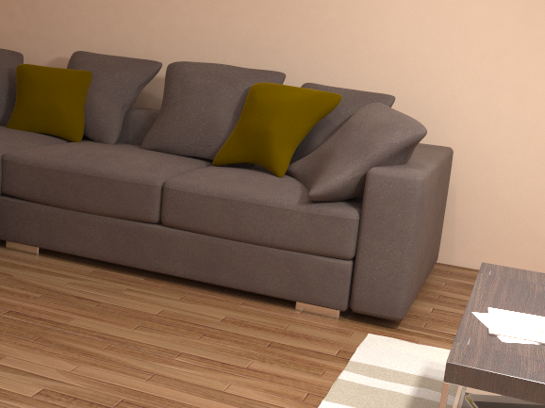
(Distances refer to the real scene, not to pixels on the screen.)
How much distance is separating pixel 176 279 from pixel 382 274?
1.12 m

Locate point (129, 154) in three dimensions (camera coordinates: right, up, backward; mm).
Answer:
(-817, 286, -4731)

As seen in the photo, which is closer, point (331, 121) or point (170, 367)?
point (170, 367)

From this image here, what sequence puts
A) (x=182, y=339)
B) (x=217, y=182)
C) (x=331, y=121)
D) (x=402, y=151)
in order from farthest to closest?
1. (x=331, y=121)
2. (x=217, y=182)
3. (x=402, y=151)
4. (x=182, y=339)

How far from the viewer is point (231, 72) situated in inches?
199

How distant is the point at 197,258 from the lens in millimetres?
4267

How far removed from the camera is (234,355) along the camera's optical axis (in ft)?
11.6

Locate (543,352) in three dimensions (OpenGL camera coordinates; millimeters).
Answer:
(729, -402, -2349)

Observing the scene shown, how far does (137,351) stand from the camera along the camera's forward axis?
344 cm

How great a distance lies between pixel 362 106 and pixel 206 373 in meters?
1.94

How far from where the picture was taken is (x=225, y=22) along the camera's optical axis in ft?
18.1

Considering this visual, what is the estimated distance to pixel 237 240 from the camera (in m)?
4.19

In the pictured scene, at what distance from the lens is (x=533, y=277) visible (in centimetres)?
310

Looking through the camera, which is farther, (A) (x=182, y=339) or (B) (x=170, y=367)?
(A) (x=182, y=339)

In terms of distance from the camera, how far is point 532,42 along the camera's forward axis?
4.98 m

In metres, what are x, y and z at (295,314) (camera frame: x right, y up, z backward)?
(0.11, -0.54, -4.12)

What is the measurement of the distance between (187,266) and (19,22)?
279 cm

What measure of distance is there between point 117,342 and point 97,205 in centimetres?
108

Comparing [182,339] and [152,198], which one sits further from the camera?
[152,198]

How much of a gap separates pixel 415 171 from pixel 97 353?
5.53 feet

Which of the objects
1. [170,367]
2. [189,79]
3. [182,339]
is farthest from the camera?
[189,79]

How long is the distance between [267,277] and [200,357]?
804 millimetres

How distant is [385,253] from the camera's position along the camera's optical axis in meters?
3.96
